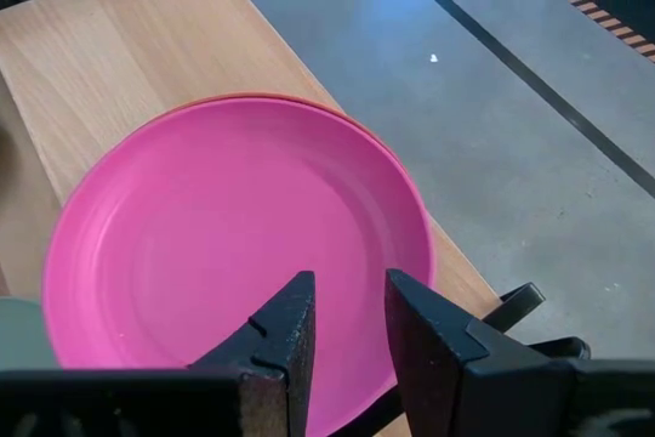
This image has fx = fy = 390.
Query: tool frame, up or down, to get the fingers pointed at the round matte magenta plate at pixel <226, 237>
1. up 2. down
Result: 2.
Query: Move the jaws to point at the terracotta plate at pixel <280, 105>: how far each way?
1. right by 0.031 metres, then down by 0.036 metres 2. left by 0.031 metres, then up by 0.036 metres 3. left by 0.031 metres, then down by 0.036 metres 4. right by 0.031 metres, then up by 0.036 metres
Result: 2.
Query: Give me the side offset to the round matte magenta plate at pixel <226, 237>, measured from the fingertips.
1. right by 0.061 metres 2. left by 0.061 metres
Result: 2.
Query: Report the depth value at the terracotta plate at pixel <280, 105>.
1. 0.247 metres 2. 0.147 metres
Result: 1.
